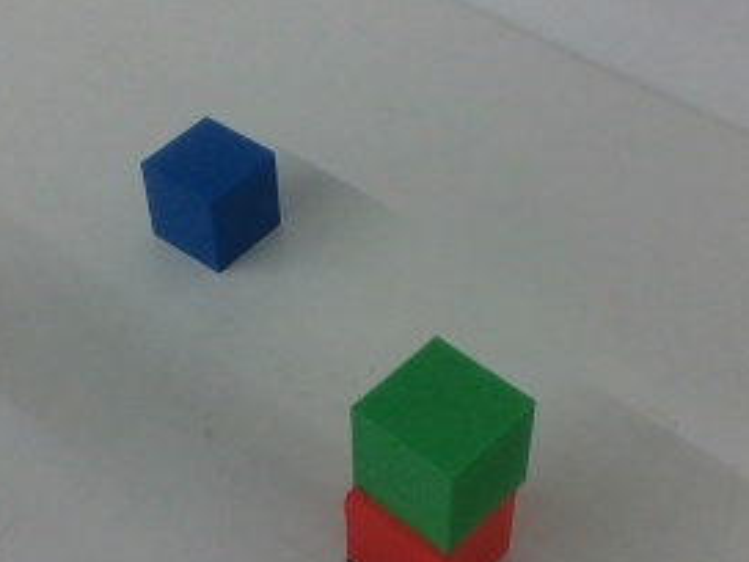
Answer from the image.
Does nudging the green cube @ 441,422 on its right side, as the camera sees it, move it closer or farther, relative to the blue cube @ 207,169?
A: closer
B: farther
A

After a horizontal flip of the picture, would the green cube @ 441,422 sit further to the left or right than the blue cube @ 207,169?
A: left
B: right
A

